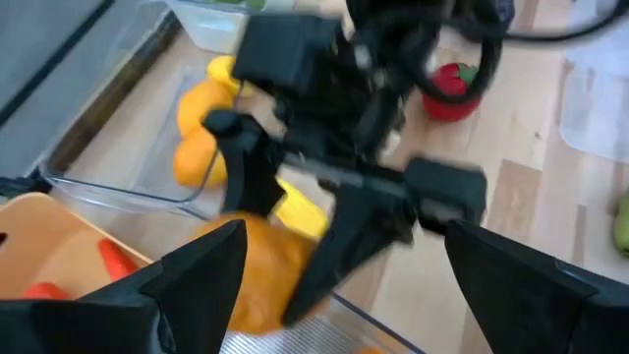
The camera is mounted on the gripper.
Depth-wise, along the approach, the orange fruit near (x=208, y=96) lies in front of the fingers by 0.285 m.
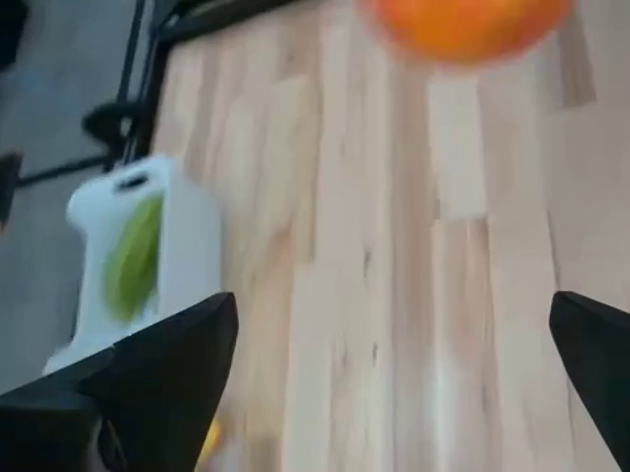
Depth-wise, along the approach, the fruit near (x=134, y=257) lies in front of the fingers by 0.298 m.
